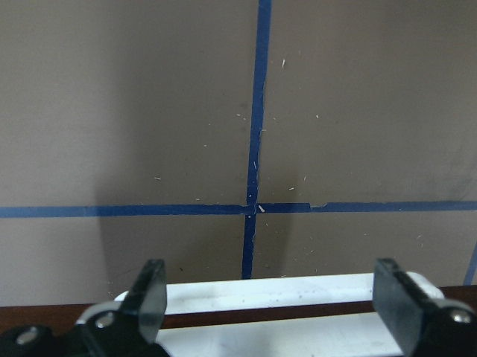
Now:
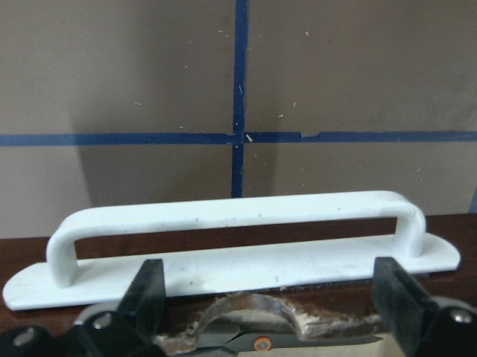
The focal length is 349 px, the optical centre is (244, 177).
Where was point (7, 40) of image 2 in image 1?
[38, 121]
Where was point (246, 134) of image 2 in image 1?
[258, 205]
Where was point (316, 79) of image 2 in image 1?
[325, 156]
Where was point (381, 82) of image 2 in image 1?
[384, 159]
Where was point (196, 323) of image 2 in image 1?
out of view
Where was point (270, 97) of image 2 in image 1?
[282, 171]
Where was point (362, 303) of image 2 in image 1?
out of view
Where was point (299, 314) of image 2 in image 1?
out of view
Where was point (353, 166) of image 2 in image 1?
[359, 234]
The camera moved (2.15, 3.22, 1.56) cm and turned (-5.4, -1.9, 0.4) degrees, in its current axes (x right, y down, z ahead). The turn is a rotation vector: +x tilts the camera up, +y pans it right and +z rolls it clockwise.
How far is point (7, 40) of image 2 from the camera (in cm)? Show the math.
Match in image 1: (38, 121)
Lens distortion: small
With the camera's turn undone = (38, 121) rotated by (5.4, 1.9, -0.4) degrees = (49, 89)
Shift in y = 89 - 40 = 49 px
Pixels from centre = 89 - 177 = -88 px
Depth = (focal length · move down - pixels from centre · move ahead) / shift = (349 · 3.22 - (-88) · 1.56) / 49 = (1123.78 - (-137.28)) / 49 = 1261.06 / 49 = 25.7 cm
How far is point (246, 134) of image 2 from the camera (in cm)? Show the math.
Match in image 1: (258, 205)
Lens distortion: small
With the camera's turn undone = (258, 205) rotated by (5.4, 1.9, -0.4) degrees = (270, 172)
Shift in y = 172 - 134 = 38 px
Pixels from centre = 172 - 177 = -5 px
Depth = (focal length · move down - pixels from centre · move ahead) / shift = (349 · 3.22 - (-5) · 1.56) / 38 = (1123.78 - (-7.8)) / 38 = 1131.58 / 38 = 29.8 cm
